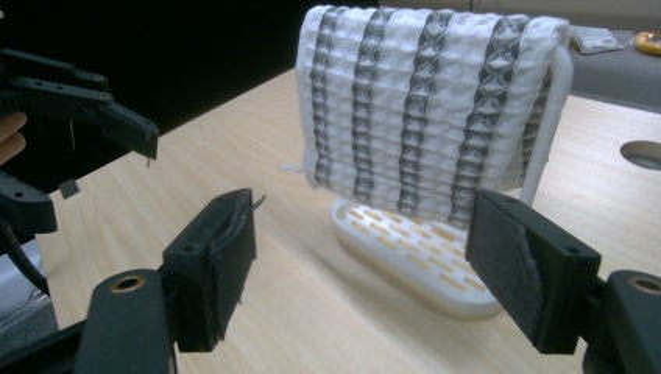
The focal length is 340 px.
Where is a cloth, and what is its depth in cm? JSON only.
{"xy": [423, 81], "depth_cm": 17.1}
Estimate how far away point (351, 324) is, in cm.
26.1
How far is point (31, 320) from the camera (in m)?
1.027
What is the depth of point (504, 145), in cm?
16.4
